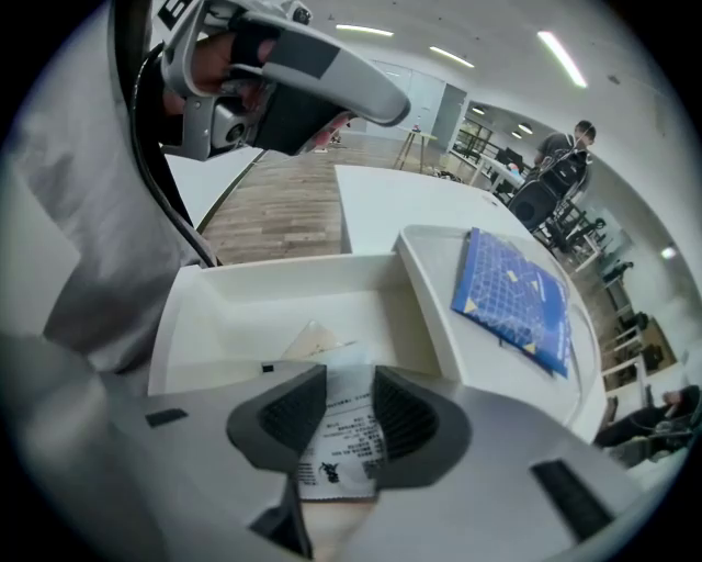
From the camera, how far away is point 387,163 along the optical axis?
8.526ft

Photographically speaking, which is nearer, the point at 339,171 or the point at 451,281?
the point at 451,281

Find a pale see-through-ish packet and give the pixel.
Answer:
(313, 344)

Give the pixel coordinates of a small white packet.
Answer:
(349, 445)

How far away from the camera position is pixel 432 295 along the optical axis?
8.2 cm

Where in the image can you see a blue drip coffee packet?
(514, 298)

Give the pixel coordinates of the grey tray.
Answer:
(438, 313)

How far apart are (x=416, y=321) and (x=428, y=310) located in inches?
2.32

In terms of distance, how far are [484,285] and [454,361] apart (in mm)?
58

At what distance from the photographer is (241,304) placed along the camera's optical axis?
0.133 m

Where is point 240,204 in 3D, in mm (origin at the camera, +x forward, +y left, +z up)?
(1499, 1206, 860)

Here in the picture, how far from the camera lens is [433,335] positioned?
8.0 centimetres

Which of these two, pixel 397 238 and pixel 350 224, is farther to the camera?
pixel 350 224

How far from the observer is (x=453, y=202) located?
0.356 metres

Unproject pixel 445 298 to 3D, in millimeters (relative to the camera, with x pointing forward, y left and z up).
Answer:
(93, -57, -8)

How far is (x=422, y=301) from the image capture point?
3.55 inches

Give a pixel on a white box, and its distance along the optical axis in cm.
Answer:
[242,313], 13.0 cm

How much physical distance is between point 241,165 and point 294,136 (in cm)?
279.0

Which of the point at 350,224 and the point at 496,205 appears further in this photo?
the point at 496,205

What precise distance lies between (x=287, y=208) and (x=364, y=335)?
1714 millimetres

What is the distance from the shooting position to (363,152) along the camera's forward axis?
284.3 centimetres

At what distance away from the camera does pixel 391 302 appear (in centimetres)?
14.9
